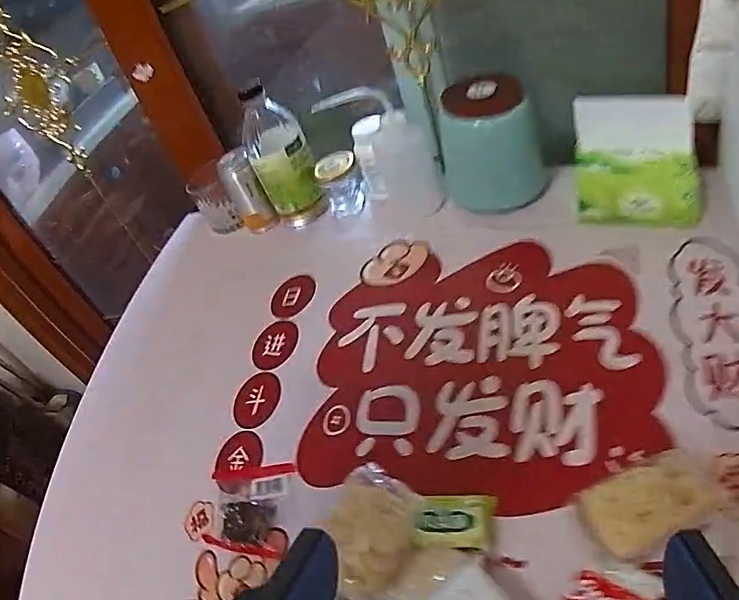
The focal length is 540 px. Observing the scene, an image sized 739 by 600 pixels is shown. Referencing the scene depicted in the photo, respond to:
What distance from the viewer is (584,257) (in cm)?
50.4

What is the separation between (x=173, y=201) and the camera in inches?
70.39

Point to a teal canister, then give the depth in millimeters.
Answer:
(489,151), 530 millimeters

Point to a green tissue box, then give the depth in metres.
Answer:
(632, 167), 0.480 metres

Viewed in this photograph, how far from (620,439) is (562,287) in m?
0.169

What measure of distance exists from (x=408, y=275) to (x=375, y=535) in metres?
0.297

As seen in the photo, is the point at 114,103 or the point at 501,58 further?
the point at 114,103

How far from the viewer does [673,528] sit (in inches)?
11.19

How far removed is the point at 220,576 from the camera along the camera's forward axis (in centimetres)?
41.0

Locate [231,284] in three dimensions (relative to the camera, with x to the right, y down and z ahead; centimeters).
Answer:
(-17.6, -2.3, 66.6)

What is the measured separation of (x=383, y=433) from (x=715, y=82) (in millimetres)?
477

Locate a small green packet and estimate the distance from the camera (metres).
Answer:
[450, 517], 0.356 metres

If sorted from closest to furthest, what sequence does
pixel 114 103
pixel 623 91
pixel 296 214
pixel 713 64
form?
pixel 713 64, pixel 623 91, pixel 296 214, pixel 114 103

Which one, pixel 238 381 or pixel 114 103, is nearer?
pixel 238 381

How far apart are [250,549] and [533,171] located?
1.551 feet

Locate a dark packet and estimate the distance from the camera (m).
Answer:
(245,517), 0.422 m

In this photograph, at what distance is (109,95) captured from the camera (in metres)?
1.541

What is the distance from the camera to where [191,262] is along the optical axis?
0.735 m

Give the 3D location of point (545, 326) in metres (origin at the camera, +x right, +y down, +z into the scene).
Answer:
(0.159, 0.023, 0.464)

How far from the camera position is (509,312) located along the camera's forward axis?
1.601 feet

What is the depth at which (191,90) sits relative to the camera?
67.1cm
